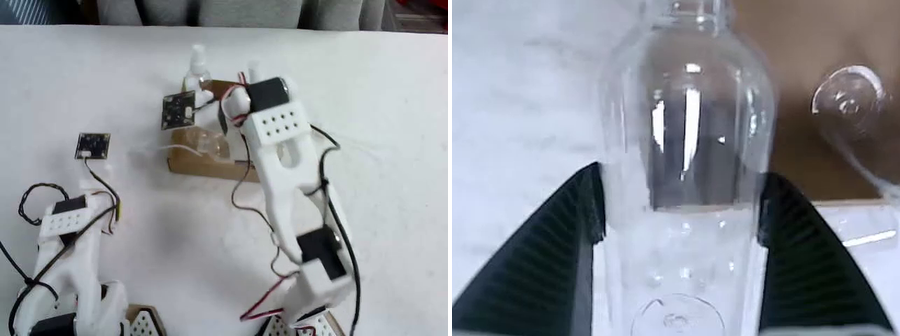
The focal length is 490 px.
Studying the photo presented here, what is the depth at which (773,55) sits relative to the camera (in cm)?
23.7

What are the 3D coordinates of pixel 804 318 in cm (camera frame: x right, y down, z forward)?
(2.3, 2.7, 9.0)

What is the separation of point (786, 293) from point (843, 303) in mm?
10

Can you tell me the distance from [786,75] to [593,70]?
0.10 metres

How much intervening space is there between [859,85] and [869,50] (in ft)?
0.06

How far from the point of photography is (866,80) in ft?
0.81

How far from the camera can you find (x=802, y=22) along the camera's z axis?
232 mm

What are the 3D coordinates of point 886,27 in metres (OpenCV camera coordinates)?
(0.104, -0.070, 0.238)

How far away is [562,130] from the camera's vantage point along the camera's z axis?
236 mm

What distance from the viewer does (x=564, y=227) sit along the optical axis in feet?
0.38

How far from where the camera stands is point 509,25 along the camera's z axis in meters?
0.21

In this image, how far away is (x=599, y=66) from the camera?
224 mm

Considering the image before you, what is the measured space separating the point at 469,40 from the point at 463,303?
0.15 meters

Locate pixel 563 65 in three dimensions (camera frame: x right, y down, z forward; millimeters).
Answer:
(-51, -46, 222)

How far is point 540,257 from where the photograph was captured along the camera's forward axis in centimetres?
10.4

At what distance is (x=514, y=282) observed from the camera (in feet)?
0.32

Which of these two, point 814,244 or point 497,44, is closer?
point 814,244

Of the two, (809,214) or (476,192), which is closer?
(809,214)

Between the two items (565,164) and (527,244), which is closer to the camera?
(527,244)

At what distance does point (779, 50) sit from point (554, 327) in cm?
18.5

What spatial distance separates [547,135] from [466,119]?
3.6cm
